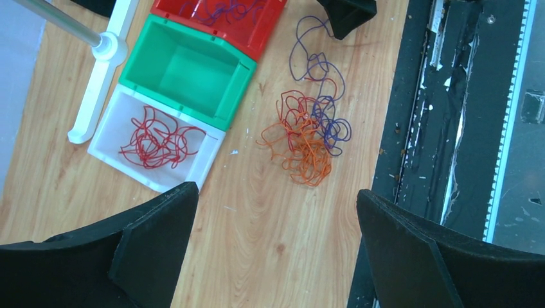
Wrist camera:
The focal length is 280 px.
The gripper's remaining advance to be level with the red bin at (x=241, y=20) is 41 cm.
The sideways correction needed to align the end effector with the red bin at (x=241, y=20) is 7 cm left.
